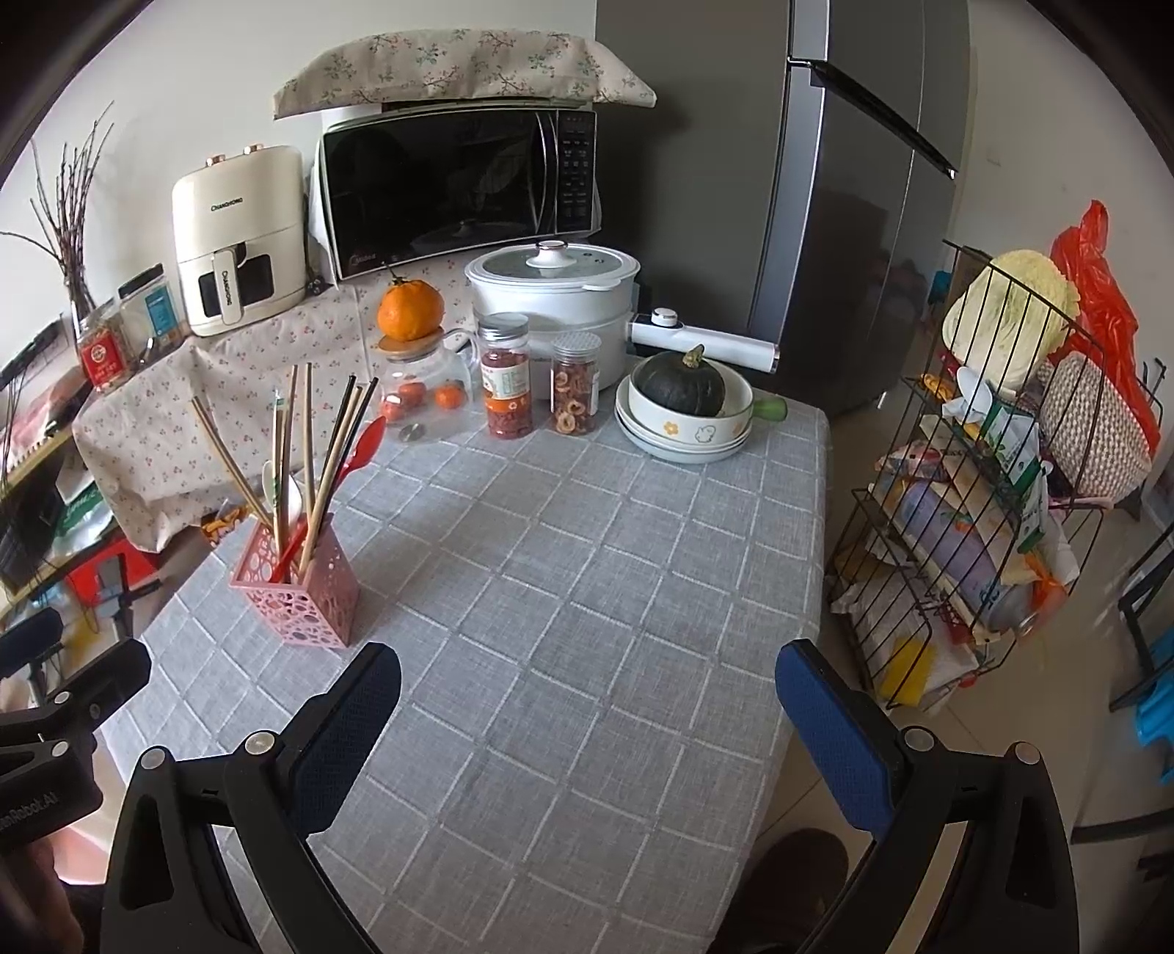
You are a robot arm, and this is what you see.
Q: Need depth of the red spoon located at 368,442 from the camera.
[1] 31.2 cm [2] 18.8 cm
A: 1
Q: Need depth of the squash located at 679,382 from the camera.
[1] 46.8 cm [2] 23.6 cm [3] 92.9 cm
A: 1
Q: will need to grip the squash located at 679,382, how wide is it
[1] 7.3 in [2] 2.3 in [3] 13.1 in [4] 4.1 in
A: 4
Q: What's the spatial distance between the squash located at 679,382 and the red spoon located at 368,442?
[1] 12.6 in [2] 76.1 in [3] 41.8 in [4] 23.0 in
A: 1
